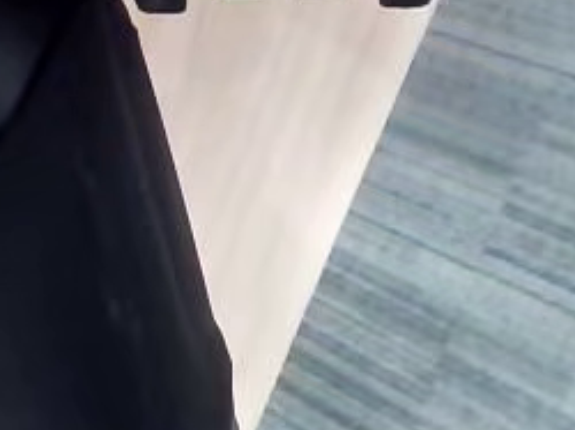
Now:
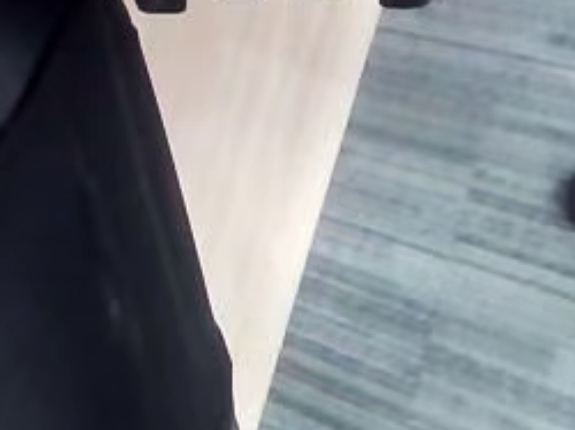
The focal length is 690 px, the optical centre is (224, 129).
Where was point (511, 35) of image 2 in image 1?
[567, 53]
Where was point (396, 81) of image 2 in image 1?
[442, 86]
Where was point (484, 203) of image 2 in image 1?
[517, 219]
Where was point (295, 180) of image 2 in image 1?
[329, 173]
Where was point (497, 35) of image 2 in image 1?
[552, 51]
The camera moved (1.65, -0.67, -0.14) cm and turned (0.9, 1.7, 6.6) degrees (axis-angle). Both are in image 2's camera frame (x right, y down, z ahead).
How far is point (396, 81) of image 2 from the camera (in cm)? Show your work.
In image 1: (442, 86)
Lens distortion: small
Corrected for the turn = (442, 86) rotated by (-0.9, -1.7, -6.6) degrees = (414, 74)
Parallax in x = 414 - 396 = 18 px
Pixels from centre = 414 - 224 = 190 px
Depth = (focal length · move right - pixels from centre · move ahead) / parallax = (690 · 1.65 - 190 · (-0.14)) / 18 = (1138.5 - (-26.6)) / 18 = 1165.1 / 18 = 64.7 cm
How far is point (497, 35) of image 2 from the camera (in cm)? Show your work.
In image 1: (552, 51)
Lens distortion: small
Corrected for the turn = (552, 51) rotated by (-0.9, -1.7, -6.6) degrees = (516, 27)
Parallax in x = 516 - 497 = 19 px
Pixels from centre = 516 - 224 = 292 px
Depth = (focal length · move right - pixels from centre · move ahead) / parallax = (690 · 1.65 - 292 · (-0.14)) / 19 = (1138.5 - (-40.88)) / 19 = 1179.38 / 19 = 62.1 cm
